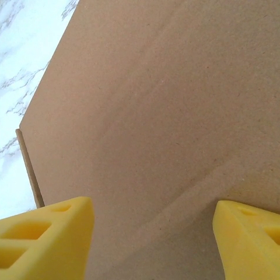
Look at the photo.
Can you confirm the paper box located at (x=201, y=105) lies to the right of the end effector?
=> yes
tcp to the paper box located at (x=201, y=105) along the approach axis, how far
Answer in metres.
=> 0.025m from the fingertips.
